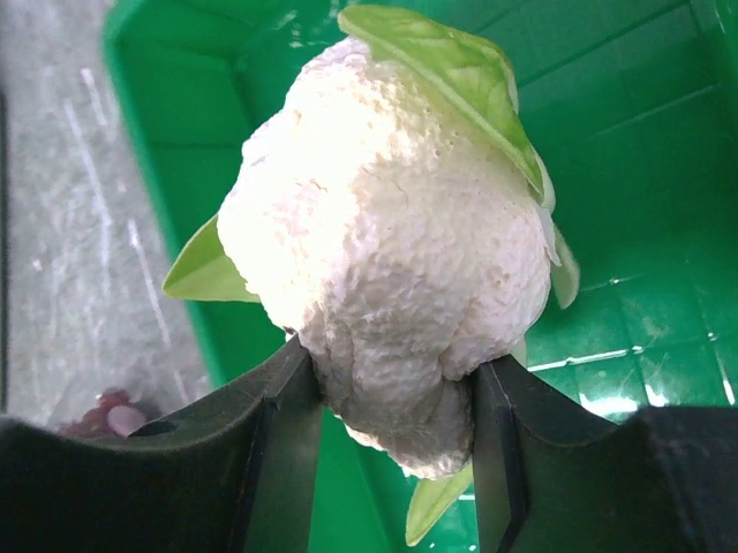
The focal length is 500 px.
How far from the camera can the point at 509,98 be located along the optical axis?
0.11 meters

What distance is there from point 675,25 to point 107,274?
0.41 meters

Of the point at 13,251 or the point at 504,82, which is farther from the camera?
the point at 13,251

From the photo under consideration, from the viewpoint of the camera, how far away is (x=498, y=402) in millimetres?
87

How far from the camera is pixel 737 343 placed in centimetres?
15.9

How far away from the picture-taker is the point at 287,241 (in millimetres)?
111

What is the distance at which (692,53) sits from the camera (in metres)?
0.15

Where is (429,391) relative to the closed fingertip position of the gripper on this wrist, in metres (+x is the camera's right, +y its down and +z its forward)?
(0.004, 0.008, -0.035)

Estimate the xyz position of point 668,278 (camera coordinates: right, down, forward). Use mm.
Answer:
(108, 1, 169)

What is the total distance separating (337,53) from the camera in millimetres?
116

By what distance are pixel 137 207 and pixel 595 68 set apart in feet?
1.04

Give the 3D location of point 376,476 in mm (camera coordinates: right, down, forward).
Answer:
(5, 109, 273)

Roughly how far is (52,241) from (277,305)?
43.1 centimetres

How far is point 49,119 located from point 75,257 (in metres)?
0.11

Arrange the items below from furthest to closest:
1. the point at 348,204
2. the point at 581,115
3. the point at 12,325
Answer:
the point at 12,325
the point at 581,115
the point at 348,204

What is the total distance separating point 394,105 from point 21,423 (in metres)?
0.09

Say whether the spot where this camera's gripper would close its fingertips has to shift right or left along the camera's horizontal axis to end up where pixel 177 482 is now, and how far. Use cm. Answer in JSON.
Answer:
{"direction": "left", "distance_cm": 3.1}

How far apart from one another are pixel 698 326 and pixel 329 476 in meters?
0.19

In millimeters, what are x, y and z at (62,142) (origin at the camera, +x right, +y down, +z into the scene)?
(-242, -107, 422)

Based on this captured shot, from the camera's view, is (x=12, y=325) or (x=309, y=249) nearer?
(x=309, y=249)

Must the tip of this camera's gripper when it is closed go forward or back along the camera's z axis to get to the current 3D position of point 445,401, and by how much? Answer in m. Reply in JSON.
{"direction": "back", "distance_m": 0.032}

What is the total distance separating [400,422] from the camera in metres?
0.12

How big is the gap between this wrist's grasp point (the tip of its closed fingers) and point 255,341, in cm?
12.3

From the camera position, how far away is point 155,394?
0.41 m

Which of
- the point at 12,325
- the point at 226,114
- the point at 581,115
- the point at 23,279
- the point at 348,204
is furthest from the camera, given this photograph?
the point at 12,325

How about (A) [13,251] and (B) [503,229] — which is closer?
(B) [503,229]

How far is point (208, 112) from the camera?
26.7cm
